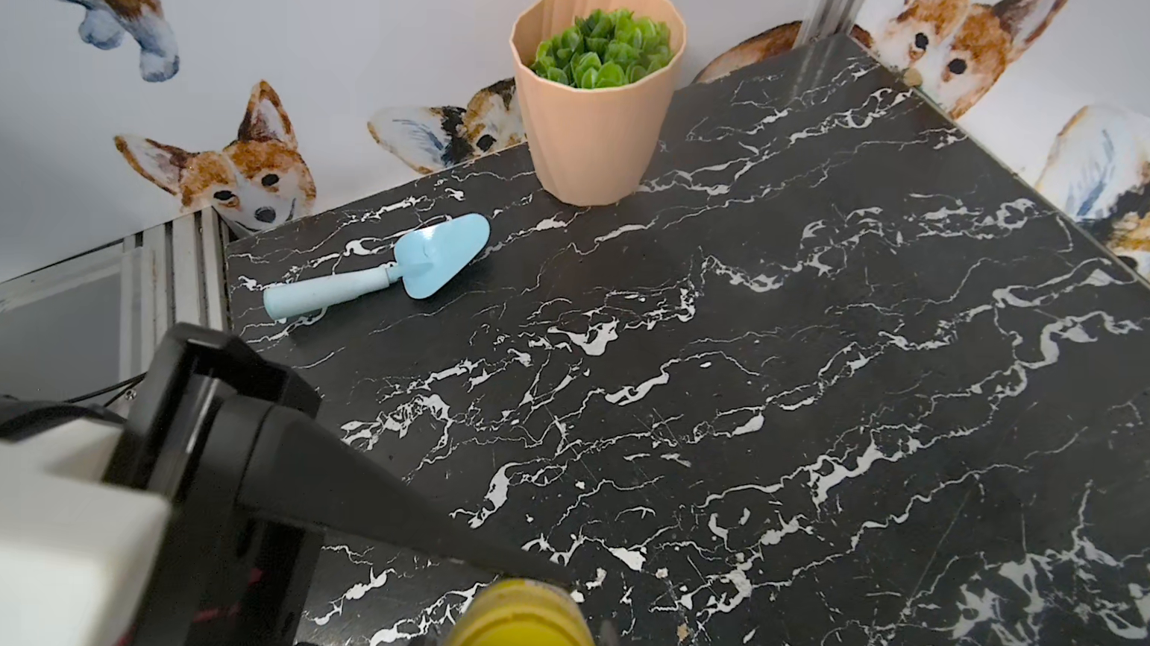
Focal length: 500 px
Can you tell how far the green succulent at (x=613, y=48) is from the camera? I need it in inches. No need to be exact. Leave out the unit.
14
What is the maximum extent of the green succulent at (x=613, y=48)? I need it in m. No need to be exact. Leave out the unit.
0.10
